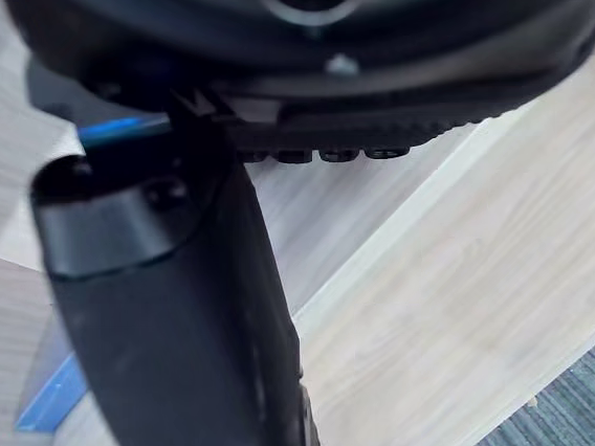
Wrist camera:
**Question:** Report the point-to-point distance between point column 413, row 130 and point column 96, row 108. Answer in cm. Roughly is fine.
**Answer:** 6 centimetres

**Question:** Point column 261, row 93 is less than 2.1 centimetres from camera, true? Write 1 for yes and 0 for no.
**Answer:** 0

**Question:** Where along the depth axis is point column 96, row 108, counting from the camera? Answer in cm. Roughly is fine.
**Answer:** 5 centimetres

**Question:** How far is point column 413, row 130 from where the picture was taken? Answer in cm. Roughly is fine.
**Answer:** 6 centimetres

**Question:** What's the 3D distance point column 536, row 19 to point column 243, row 277? Answer in cm. Roughly is fine.
**Answer:** 6 centimetres

**Question:** Estimate how far from the lens point column 243, row 277 is. Answer in cm. Roughly is fine.
**Answer:** 5 centimetres

**Question:** What's the distance to point column 460, row 103 from the camera position? Answer in cm. Roughly is fine.
**Answer:** 5 centimetres

**Question:** Estimate the distance between the camera and point column 335, row 116. Answer in cm. Roughly is fine.
**Answer:** 6 centimetres

